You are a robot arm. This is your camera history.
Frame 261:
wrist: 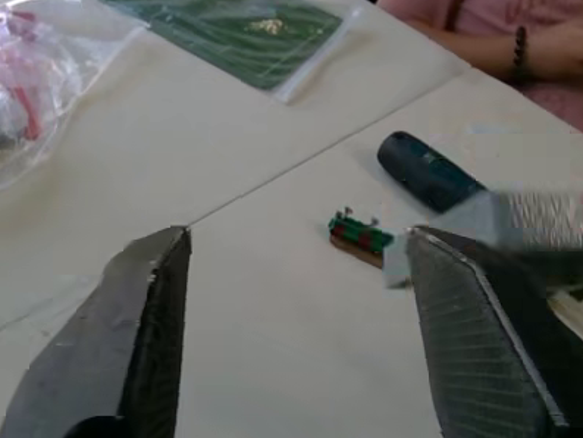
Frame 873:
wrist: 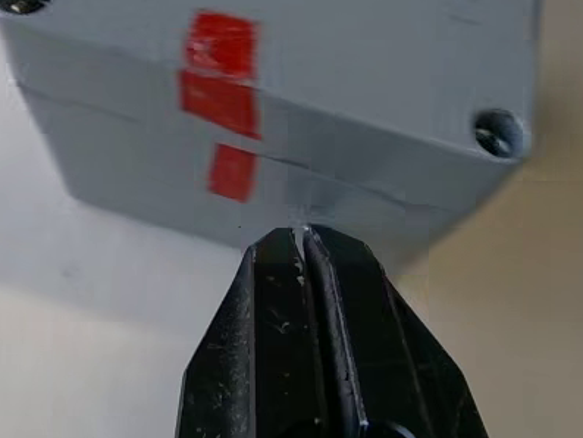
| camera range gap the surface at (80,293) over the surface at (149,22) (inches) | 1.4 |
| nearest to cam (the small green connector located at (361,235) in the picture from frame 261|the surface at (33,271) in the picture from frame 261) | surface at (33,271) in the picture from frame 261 |
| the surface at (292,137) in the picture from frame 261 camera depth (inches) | 16.8 |
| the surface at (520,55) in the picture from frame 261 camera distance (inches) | 33.2 |
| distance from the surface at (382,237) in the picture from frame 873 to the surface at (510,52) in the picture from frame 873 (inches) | 1.3 |
